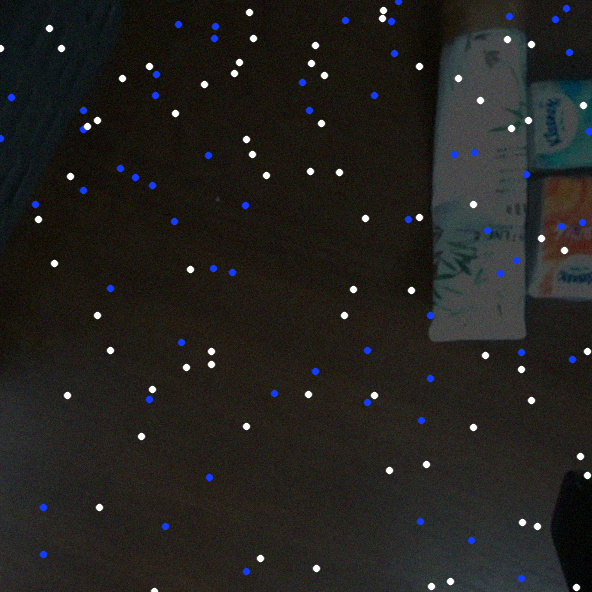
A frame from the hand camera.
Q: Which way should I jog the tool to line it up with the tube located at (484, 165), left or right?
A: right
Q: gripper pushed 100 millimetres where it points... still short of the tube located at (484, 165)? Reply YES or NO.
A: YES.
